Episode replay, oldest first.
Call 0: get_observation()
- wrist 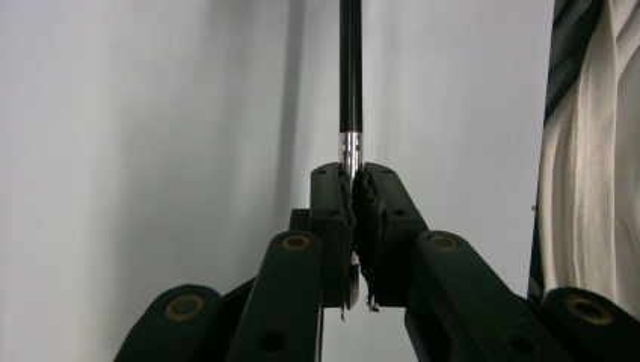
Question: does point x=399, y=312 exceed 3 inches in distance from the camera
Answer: yes

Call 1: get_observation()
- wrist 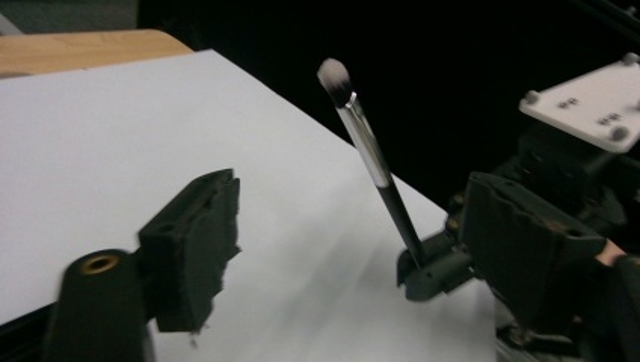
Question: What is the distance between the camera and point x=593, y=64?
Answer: The estimated depth of point x=593, y=64 from the camera is 32.8 inches.

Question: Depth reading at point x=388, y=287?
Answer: Point x=388, y=287 sits 12.2 inches from the camera.

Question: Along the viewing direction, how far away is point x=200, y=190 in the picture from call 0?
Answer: Point x=200, y=190 in the picture from call 0 is at a depth of 6.7 inches.

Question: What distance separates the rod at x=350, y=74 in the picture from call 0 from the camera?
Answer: The camera depth at the rod at x=350, y=74 in the picture from call 0 is 3.5 inches.

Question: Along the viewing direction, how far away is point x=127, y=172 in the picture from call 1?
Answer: In camera coordinates, point x=127, y=172 in the picture from call 1 has a depth of 10.6 inches.

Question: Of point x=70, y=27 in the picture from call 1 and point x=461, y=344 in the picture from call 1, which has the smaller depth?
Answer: Of point x=70, y=27 in the picture from call 1 and point x=461, y=344 in the picture from call 1, the one in front from the camera's view is point x=461, y=344 in the picture from call 1.

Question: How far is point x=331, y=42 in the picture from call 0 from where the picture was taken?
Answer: The camera depth at point x=331, y=42 in the picture from call 0 is 6.7 inches.

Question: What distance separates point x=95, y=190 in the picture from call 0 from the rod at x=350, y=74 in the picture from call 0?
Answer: The distance of point x=95, y=190 in the picture from call 0 from the rod at x=350, y=74 in the picture from call 0 is about 5.9 inches.

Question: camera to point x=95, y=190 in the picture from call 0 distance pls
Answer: The distance from the camera to point x=95, y=190 in the picture from call 0 is 6.5 inches.

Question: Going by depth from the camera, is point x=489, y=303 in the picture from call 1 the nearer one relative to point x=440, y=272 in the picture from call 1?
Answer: no

